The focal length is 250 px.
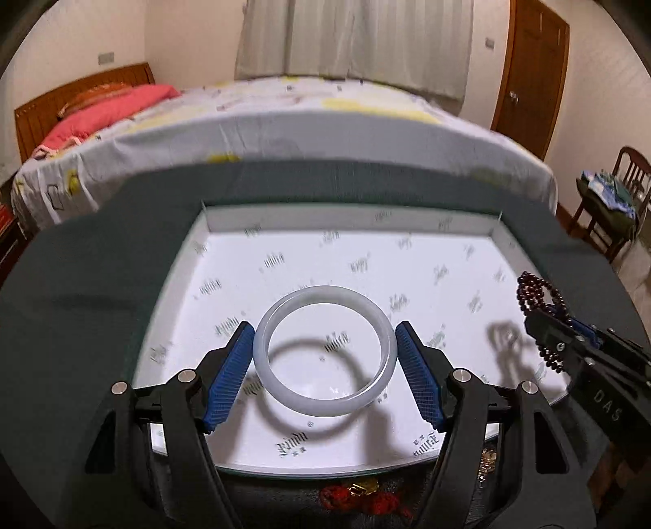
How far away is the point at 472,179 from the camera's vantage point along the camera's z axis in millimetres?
444

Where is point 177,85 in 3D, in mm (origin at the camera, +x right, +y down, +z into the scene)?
(-1191, -1424, 1361)

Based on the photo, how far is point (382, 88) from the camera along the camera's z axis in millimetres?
1161

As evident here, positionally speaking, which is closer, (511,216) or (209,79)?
(511,216)

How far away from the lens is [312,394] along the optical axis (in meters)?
0.135

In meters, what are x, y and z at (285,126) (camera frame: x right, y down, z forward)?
(-0.076, -0.259, 0.423)

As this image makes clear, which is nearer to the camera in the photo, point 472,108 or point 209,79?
point 209,79

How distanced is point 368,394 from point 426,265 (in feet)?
0.504

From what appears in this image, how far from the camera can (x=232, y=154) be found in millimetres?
441

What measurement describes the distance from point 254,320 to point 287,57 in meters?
1.837

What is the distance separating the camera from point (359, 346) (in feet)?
0.526

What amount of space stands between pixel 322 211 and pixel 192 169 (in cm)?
33.4

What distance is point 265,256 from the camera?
21.7 centimetres

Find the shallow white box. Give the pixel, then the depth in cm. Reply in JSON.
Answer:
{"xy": [228, 444], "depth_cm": 10.7}

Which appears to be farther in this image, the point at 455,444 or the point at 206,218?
the point at 206,218

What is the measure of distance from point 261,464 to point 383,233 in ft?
0.736

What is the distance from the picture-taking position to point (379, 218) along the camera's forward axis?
24.2 cm

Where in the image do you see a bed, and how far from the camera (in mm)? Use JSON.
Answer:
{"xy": [285, 122], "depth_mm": 420}

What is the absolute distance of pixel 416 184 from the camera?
15.00 inches
